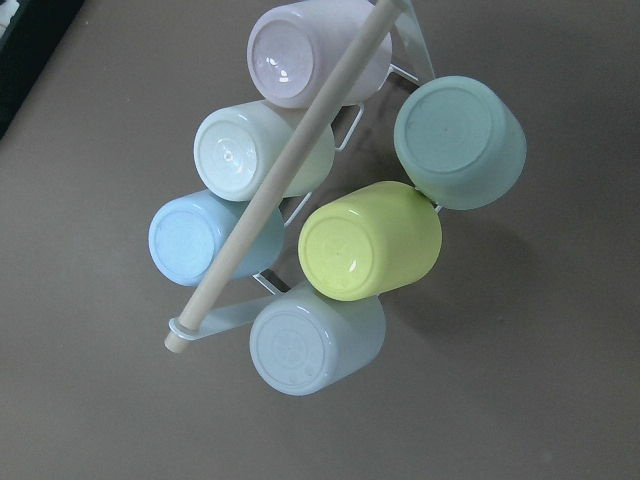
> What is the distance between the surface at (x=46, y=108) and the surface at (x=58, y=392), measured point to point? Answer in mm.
337 millimetres
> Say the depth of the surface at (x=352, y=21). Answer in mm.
289 millimetres
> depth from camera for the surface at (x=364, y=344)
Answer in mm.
299 millimetres
